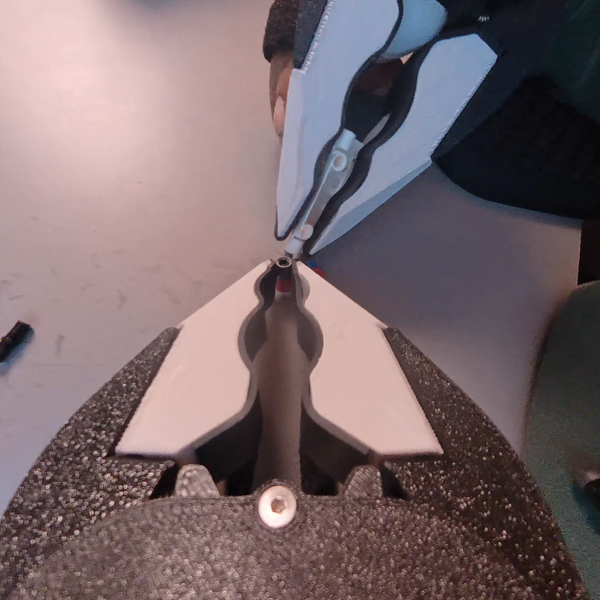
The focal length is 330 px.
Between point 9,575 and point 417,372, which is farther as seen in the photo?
point 417,372

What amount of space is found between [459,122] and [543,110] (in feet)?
0.59

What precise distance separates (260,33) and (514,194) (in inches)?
7.80

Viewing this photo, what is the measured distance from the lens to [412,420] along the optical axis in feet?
0.23

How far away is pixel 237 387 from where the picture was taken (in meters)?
0.08

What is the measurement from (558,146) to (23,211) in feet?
1.08

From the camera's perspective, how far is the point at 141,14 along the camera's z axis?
180 millimetres

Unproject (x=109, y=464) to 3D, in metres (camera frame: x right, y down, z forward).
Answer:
(-0.036, 0.031, 0.060)

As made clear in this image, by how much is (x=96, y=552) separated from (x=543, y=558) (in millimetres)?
67

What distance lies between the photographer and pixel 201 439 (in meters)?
0.07

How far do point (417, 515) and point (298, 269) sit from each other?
0.09 meters

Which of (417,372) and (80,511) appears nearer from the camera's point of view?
(80,511)

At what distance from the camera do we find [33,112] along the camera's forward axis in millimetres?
145

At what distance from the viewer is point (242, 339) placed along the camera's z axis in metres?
0.09

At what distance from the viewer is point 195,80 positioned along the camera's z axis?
7.11 inches

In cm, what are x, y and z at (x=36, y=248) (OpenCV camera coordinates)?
(-11.0, -2.1, 13.1)

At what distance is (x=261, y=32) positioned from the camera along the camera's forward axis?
0.21 m

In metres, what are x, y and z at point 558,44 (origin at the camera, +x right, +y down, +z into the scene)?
(0.170, -0.169, 0.225)

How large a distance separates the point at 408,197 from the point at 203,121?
0.426ft

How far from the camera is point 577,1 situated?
7.93 inches
